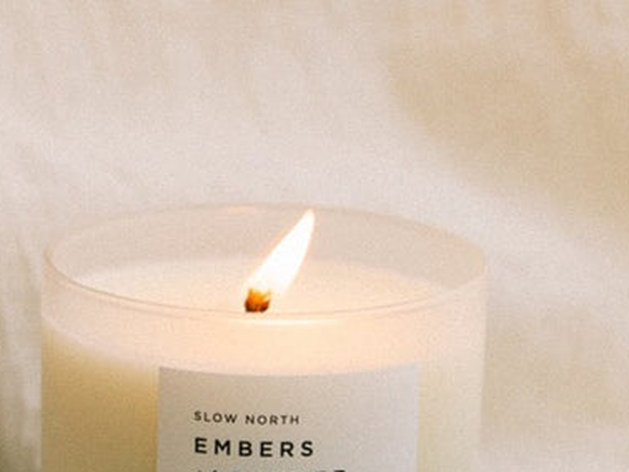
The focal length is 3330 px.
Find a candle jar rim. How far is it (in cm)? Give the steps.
Pixel: (333, 233)
Endpoints: (47, 250), (483, 260)
Size in pixels = √((483 - 47)² + (260 - 250)²) = 436 px
Actual size ≈ 8.4 cm
Depth = focal length × actual size / size in pixels = 3330 × 8.4 / 436 = 64.2 cm
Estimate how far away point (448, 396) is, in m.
0.608
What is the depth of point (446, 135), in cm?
77.6
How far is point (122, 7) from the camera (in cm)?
73.7
